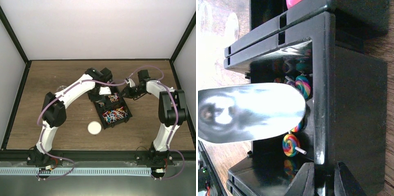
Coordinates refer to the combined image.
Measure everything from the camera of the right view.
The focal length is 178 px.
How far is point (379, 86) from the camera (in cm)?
12.6
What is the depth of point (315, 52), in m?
0.084
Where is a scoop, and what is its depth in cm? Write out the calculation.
Location: (249, 118)
Edges: (242, 84), (247, 140)
Apparent span = sqrt((247 - 242)**2 + (140 - 84)**2) = 56 px
Actual span ~ 5.6 cm
Distance = focal length * actual span / apparent span = 178 * 5.6 / 56 = 17.8 cm
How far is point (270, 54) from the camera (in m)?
0.120
